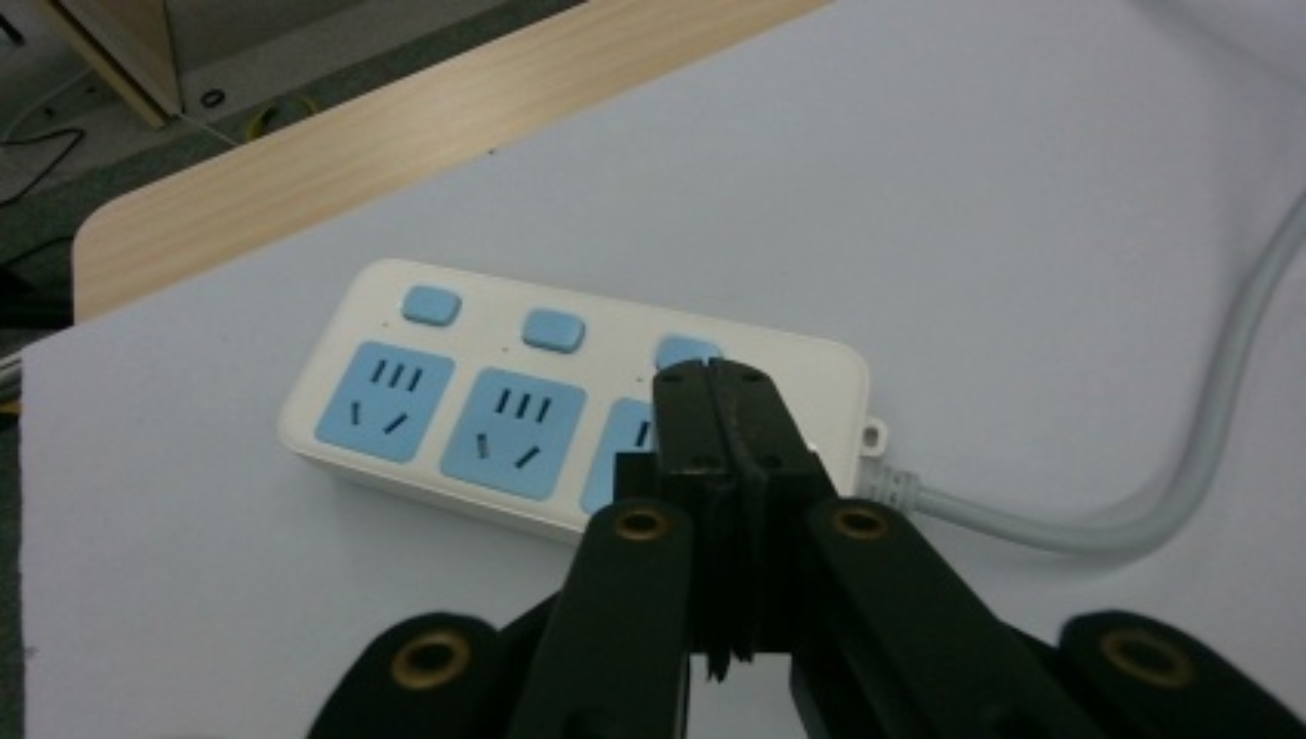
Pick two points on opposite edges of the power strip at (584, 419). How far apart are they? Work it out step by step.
Real span ≈ 7.0 cm
Edges: (563, 536), (607, 300)
Apparent span = √((607 - 563)² + (536 - 300)²) = 240 px
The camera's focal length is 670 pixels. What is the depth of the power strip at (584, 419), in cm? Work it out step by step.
Depth = focal length · real span / apparent span = 670 · 7.0 / 240 = 19.5 cm
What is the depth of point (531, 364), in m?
0.195
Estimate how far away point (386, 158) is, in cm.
31.6
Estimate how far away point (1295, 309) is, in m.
0.212
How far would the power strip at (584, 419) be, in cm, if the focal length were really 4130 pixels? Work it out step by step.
Depth = focal length · real span / apparent span = 4130 · 7.0 / 240 = 120.5 cm
